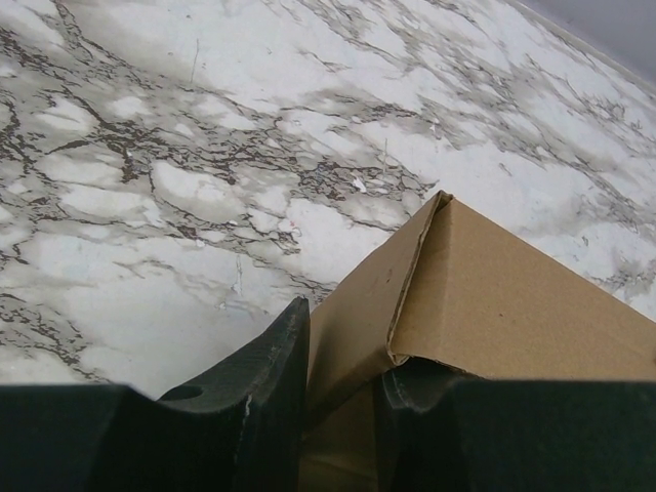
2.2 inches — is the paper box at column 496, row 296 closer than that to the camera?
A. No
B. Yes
A
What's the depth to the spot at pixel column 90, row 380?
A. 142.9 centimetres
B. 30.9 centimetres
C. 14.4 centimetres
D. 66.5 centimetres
C
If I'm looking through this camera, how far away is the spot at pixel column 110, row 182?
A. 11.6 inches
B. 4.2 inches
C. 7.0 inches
C
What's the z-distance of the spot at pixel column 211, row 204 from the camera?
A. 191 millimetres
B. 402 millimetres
A
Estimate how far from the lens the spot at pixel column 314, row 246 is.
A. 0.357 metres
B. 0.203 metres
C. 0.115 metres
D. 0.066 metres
B
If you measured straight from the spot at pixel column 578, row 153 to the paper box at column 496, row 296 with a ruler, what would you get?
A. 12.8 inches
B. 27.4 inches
A
